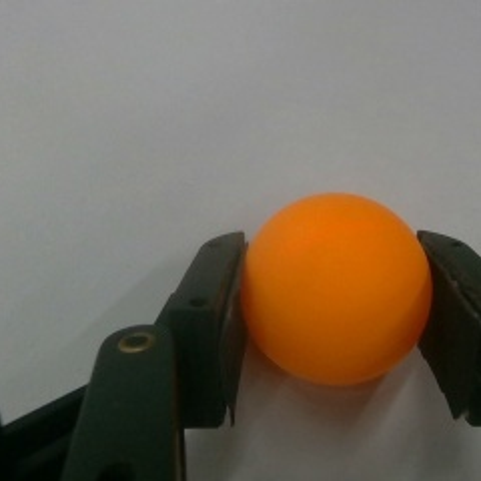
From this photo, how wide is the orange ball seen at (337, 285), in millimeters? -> 33 millimeters
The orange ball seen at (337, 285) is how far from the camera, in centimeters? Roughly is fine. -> 7 centimeters
